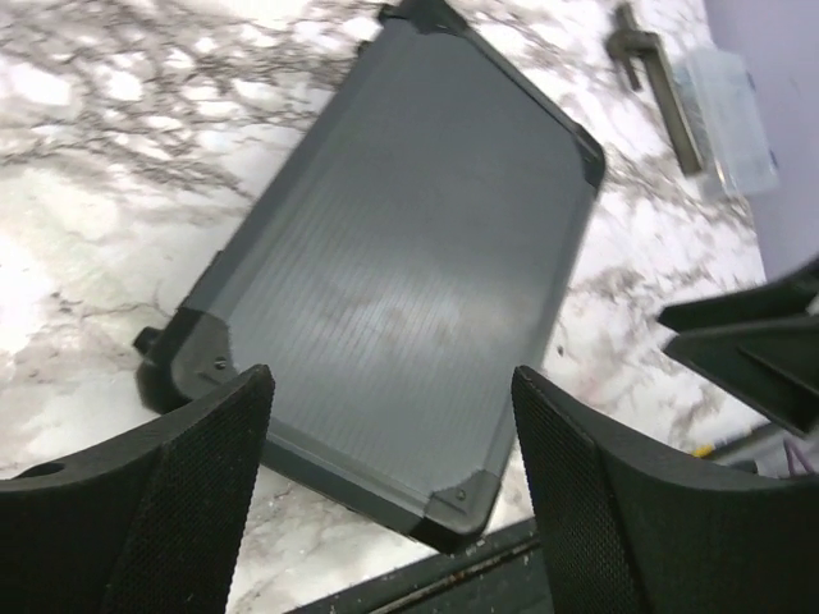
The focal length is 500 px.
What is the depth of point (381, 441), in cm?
27.4
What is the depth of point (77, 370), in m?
0.291
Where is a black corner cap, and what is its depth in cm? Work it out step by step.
Location: (456, 514)
Edges: (436, 549), (482, 470)
Apparent size = sqrt((482 - 436)^2 + (549 - 470)^2) = 91 px
Real size: about 5.1 cm
Depth = focal length * real size / apparent size = 500 * 5.1 / 91 = 28.0 cm
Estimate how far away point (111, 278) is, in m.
0.308
